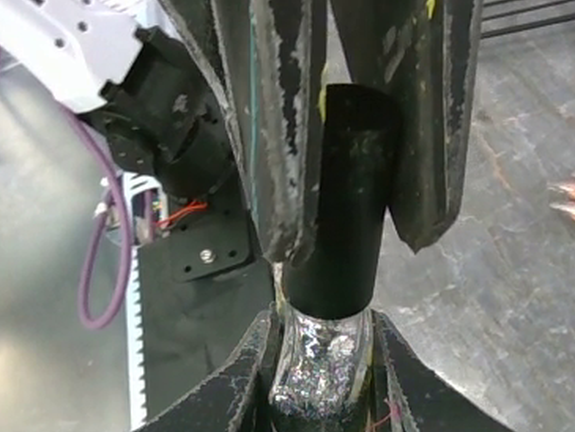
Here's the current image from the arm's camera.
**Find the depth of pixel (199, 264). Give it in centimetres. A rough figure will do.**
~50 centimetres

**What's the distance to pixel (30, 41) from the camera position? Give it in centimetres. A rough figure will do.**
~39 centimetres

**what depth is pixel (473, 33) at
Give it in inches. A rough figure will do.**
~3 inches

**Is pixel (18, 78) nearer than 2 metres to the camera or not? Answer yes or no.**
yes

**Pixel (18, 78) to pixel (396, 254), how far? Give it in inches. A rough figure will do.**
~20 inches

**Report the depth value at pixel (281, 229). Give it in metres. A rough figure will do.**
~0.08 metres

